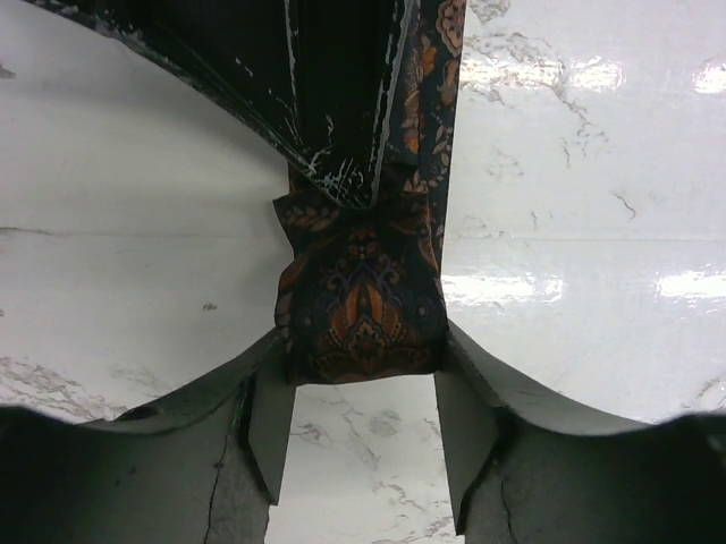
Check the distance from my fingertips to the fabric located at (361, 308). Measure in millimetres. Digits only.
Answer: 26
